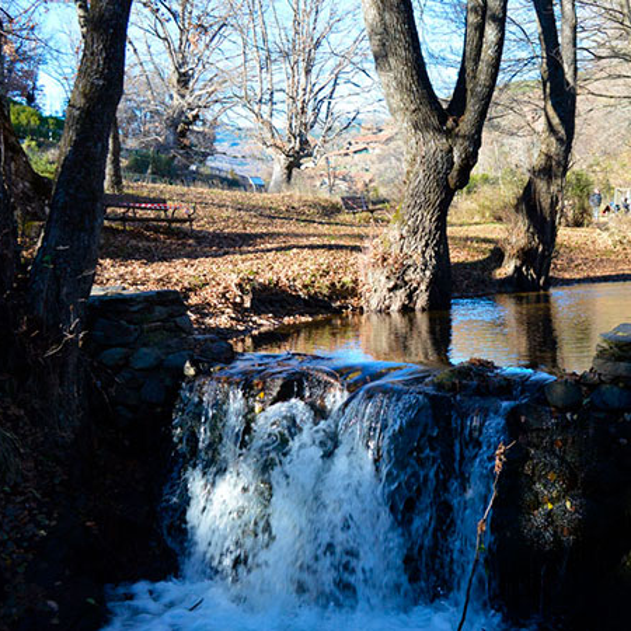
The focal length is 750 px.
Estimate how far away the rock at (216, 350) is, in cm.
748.4
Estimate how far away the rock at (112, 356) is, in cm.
708.2
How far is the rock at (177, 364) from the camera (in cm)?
721.5
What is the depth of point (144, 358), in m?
7.16
